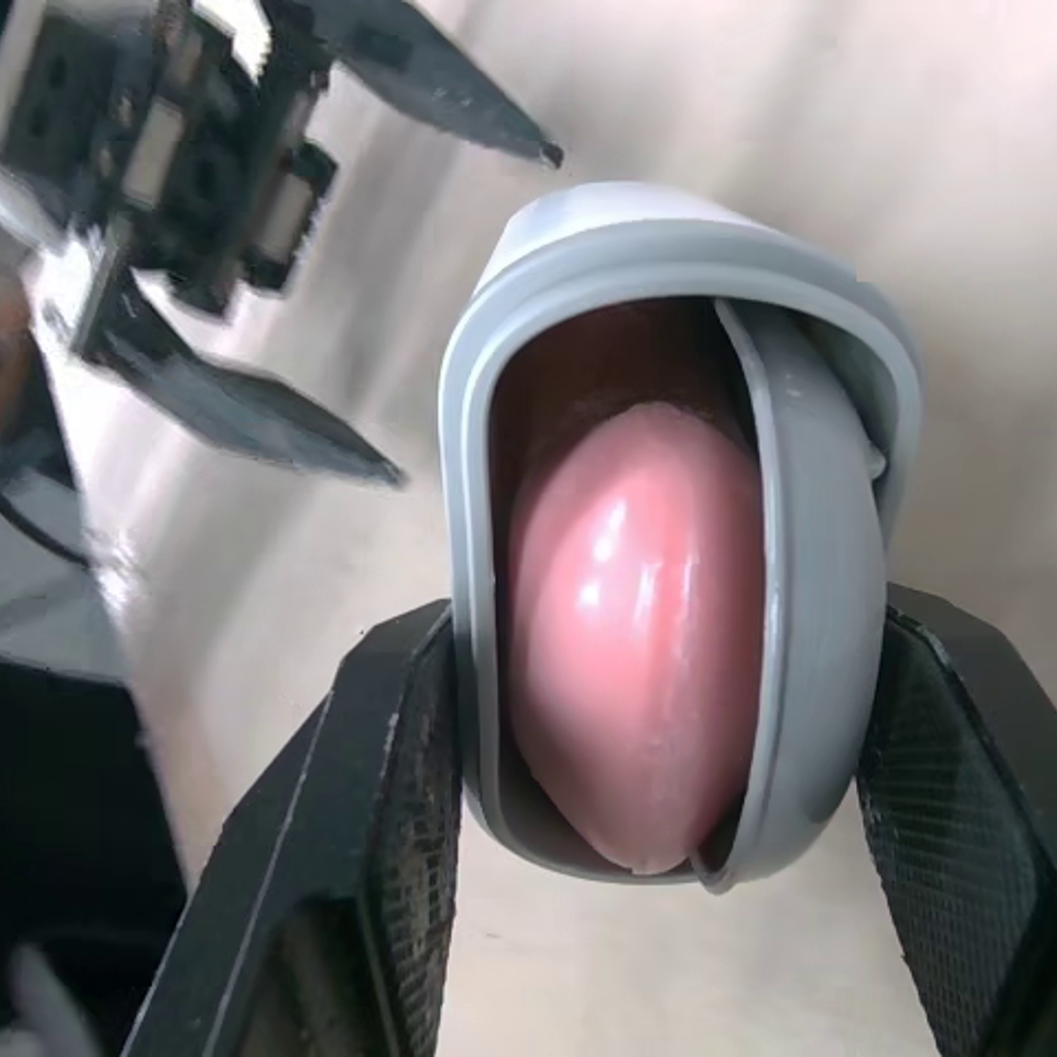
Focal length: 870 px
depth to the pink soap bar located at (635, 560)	7 centimeters
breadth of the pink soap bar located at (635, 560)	2 centimeters
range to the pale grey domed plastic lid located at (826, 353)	8 centimeters
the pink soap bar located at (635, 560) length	4 centimeters
